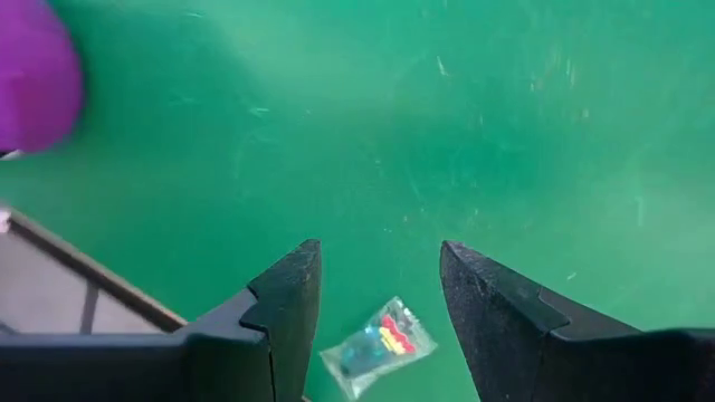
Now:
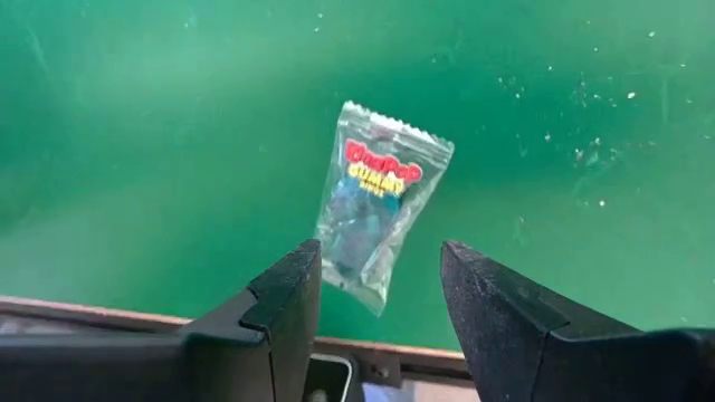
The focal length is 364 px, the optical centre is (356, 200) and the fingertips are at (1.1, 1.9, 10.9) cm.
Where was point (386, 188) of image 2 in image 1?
[394, 348]
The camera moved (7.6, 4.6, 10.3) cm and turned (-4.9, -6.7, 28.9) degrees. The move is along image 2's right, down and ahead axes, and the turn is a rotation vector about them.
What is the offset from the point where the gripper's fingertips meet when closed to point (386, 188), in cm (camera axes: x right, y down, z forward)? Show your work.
Match in image 1: (394, 348)
Lens distortion: small
Without the rotation = (394, 348) rotated by (4.9, 6.7, -28.9) degrees = (494, 271)
Disparity in x = 494 − 386 = 108 px
Pixels from centre = 494 − 356 = 138 px
Depth = (focal length × move right − pixels from centre × move ahead) ÷ disparity = (364 × 7.6 − 138 × 10.3) ÷ 108 = (2766.4 − 1421.4) ÷ 108 = 1345 ÷ 108 = 12.5 cm
Right of the camera = (x − centre x) × depth ÷ focal length = (386 − 356) × 12.5 ÷ 364 = 1.0 cm
Down from the camera = (y − centre y) × depth ÷ focal length = (188 − 200) × 12.5 ÷ 364 = -0.4 cm
From the fingertips = (right, down, depth) − fingertips = (1.0, -0.4, 12.5) − (1.1, 1.9, 10.9) = (-0.1, -2.3, 1.6) cm
Between the fingers? no
